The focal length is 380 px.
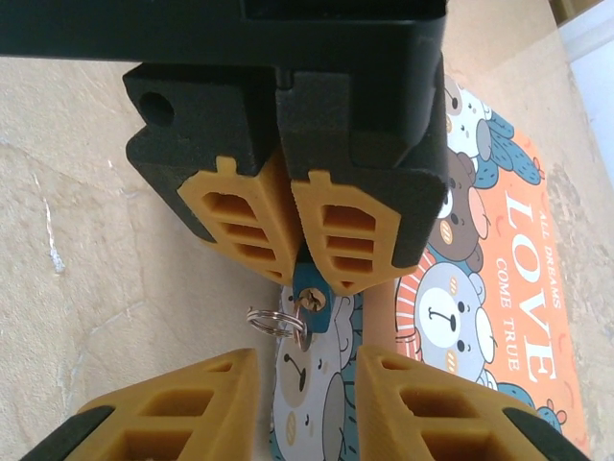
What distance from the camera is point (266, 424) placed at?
165 millimetres

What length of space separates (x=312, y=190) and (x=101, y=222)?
0.395 ft

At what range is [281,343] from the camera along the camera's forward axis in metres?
0.166

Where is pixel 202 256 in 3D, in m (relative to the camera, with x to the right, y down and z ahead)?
(-0.048, 0.012, 0.169)

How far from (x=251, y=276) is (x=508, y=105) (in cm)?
34.4

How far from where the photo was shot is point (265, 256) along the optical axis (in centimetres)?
9.9

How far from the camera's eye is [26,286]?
0.131m

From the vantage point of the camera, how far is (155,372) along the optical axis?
0.147 metres

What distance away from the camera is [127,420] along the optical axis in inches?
2.39

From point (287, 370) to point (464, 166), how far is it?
0.117m

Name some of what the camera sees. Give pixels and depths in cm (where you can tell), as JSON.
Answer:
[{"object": "thin key ring", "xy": [273, 322]}, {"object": "padlock", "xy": [312, 291], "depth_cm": 10.5}]

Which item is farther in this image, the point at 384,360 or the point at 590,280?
the point at 590,280

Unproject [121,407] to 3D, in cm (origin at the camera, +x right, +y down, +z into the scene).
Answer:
(-3.2, 3.1, 6.4)

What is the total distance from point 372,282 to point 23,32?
8.2 centimetres

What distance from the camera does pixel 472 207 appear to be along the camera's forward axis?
162mm

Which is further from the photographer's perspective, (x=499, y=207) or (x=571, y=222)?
(x=571, y=222)

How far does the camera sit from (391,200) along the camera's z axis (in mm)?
61

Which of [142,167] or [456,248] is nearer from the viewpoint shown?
[142,167]
